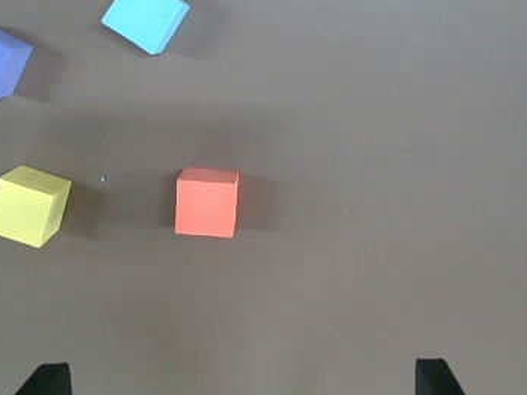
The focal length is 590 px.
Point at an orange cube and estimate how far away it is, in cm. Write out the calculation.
Position in the image: (207, 193)
Edge pixels: (177, 200), (236, 204)
Span in the image = √((236 - 177)² + (204 - 200)²) = 59 px
Physical span ≈ 6.2 cm
Depth = focal length · physical span / span in the image = 590 · 6.2 / 59 = 62.0 cm
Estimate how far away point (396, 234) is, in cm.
69.1
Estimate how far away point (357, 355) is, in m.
0.726
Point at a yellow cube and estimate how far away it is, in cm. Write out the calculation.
Position in the image: (29, 195)
Edge pixels: (17, 240), (39, 170)
Span in the image = √((39 - 17)² + (240 - 170)²) = 73 px
Physical span ≈ 8.1 cm
Depth = focal length · physical span / span in the image = 590 · 8.1 / 73 = 65.5 cm
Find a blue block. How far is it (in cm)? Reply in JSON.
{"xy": [147, 14], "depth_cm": 57.4}
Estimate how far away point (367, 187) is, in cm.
67.9
